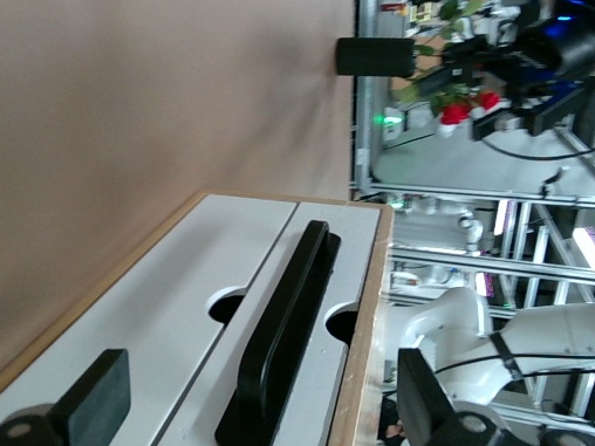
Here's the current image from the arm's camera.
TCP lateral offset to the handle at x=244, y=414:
Left by 1.5 centimeters.
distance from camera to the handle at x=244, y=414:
23.3 centimeters.
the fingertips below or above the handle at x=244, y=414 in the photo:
Above.
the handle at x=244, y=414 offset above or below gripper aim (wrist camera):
Down by 6.1 centimeters.
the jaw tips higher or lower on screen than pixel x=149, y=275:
Lower.
